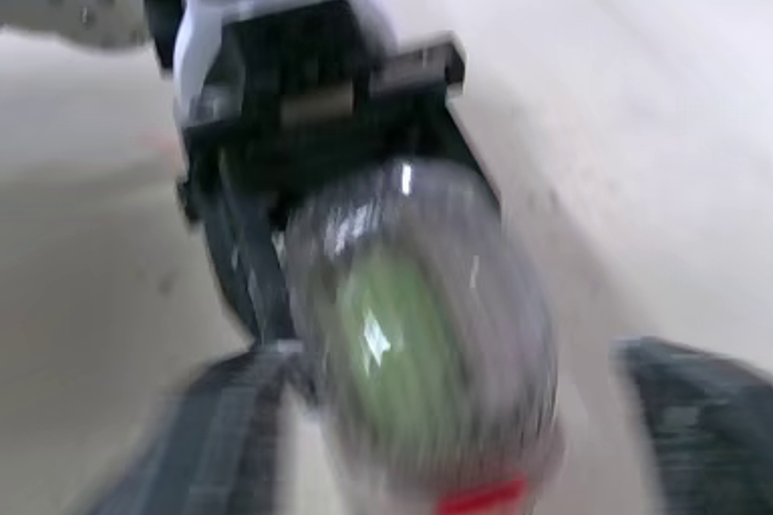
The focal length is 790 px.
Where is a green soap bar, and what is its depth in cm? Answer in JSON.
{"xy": [397, 338], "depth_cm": 12.4}
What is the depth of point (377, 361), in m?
0.124
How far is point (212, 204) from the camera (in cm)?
19.4
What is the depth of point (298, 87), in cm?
18.4
